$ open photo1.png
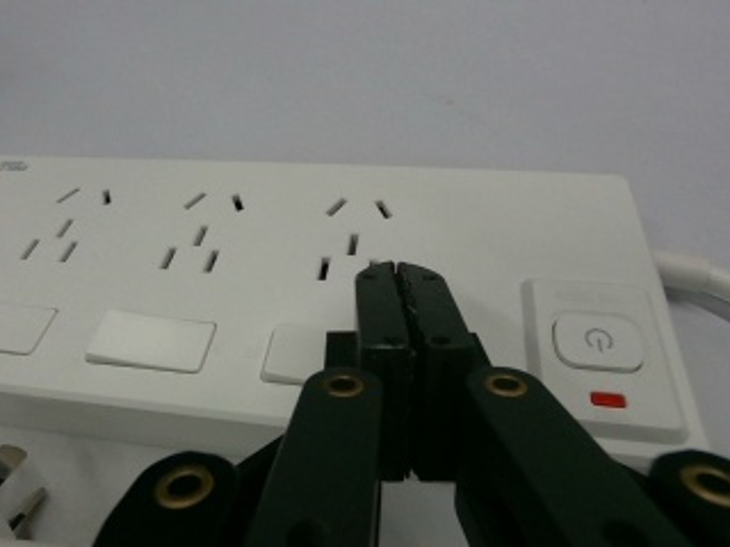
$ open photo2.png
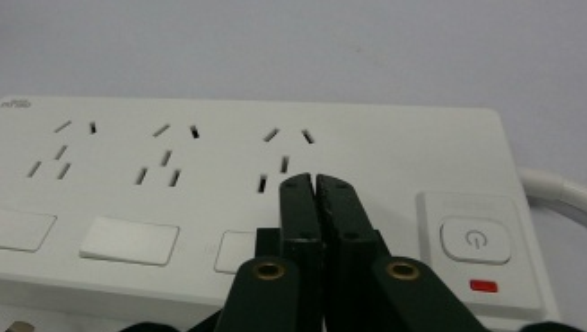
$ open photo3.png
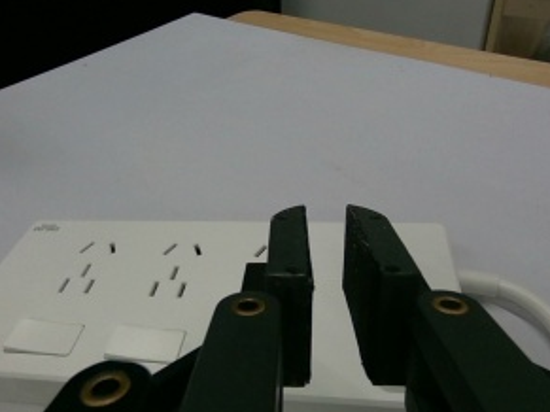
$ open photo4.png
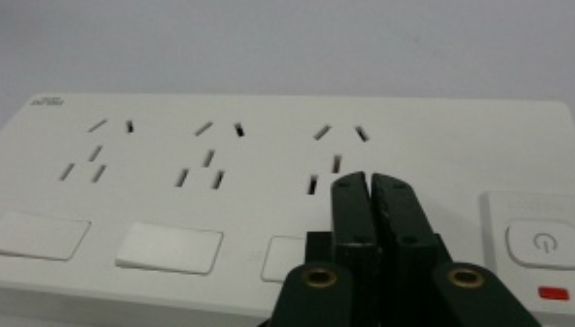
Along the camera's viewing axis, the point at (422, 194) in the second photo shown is 12.2 centimetres out.
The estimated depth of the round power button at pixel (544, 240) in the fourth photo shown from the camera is 10.1 centimetres.
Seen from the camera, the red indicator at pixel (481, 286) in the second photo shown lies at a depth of 10.0 centimetres.
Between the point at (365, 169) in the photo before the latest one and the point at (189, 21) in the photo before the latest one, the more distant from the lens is the point at (189, 21) in the photo before the latest one.
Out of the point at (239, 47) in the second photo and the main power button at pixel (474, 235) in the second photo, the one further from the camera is the point at (239, 47) in the second photo.
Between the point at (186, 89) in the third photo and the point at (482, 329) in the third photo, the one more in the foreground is the point at (482, 329) in the third photo.
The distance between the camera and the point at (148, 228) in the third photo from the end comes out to 11.9 centimetres.
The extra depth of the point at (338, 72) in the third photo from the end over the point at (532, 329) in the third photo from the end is 14.9 centimetres.
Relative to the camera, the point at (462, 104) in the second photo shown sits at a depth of 18.5 centimetres.
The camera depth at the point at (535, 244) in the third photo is 19.7 centimetres.
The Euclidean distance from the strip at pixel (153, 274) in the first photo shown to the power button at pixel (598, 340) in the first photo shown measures 11.0 centimetres.
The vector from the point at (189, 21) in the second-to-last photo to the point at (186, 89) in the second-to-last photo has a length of 21.2 centimetres.
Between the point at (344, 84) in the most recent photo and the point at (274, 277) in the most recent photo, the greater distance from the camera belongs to the point at (344, 84) in the most recent photo.
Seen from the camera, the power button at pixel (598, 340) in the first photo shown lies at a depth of 10.8 centimetres.
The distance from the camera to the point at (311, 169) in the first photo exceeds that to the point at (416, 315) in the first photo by 7.0 centimetres.
